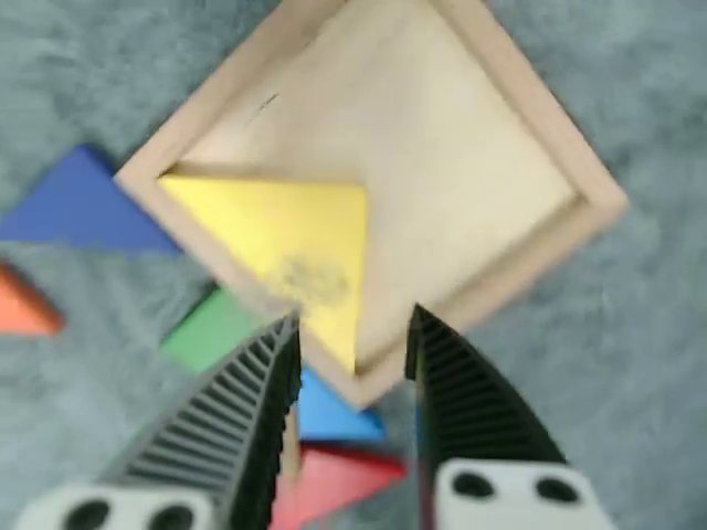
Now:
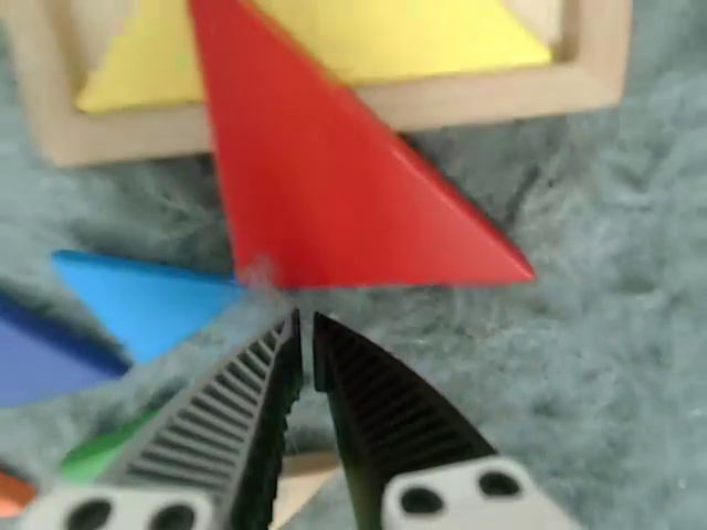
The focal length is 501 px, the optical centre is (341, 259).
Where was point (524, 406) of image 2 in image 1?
hidden
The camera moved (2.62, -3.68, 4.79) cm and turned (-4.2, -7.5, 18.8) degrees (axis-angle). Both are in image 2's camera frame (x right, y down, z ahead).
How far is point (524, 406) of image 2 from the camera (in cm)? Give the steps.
Same point in image 1: hidden, so can't triangulate
Estimated depth ≈ 13.6 cm
